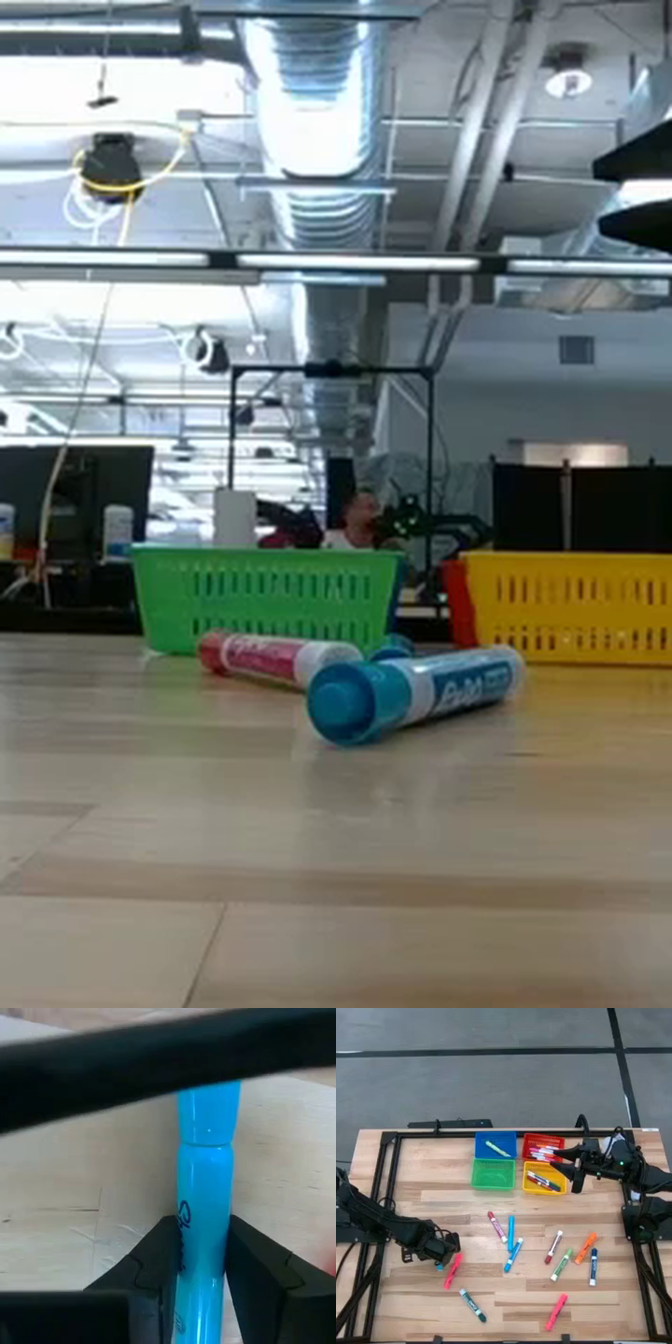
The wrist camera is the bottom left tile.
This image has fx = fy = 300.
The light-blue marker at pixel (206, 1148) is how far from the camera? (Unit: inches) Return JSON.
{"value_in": 3.1}
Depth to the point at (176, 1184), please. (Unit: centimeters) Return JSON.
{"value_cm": 9.3}
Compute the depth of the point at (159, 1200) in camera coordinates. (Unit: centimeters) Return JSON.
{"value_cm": 9.4}
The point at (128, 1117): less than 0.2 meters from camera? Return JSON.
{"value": true}
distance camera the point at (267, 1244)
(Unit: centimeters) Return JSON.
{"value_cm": 8.0}
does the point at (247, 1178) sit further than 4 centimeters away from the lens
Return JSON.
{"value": true}
